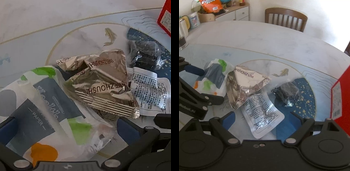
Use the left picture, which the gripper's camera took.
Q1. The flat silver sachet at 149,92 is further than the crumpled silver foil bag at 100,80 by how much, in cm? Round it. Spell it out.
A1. Three centimetres.

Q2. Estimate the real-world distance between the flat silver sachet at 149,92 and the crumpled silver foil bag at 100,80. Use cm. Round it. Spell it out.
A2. Eight centimetres.

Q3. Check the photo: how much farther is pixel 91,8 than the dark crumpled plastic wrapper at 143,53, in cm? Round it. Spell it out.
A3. Seven centimetres.

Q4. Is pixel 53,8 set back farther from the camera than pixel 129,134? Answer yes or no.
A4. Yes.

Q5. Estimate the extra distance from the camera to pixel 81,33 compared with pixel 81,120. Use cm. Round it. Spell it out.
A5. Ten centimetres.

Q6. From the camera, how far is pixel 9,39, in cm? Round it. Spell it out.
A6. Twenty-one centimetres.

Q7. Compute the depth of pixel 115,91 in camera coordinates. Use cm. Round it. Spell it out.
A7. Sixteen centimetres.

